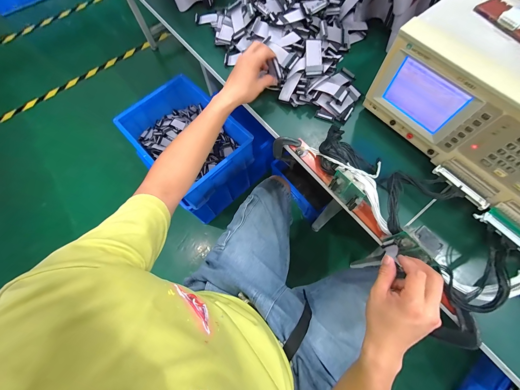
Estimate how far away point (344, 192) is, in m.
0.399
